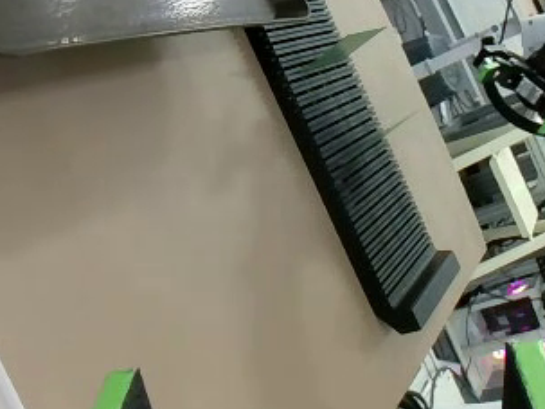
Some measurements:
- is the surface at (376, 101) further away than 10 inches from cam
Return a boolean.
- true
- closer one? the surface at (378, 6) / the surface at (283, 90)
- the surface at (283, 90)
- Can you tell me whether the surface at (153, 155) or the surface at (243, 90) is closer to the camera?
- the surface at (153, 155)
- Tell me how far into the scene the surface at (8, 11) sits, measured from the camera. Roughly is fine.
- approximately 15 inches
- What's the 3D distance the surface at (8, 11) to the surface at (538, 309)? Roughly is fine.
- approximately 108 inches
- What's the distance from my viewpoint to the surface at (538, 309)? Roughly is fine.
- approximately 106 inches
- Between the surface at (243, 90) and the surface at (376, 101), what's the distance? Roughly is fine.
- approximately 12 inches
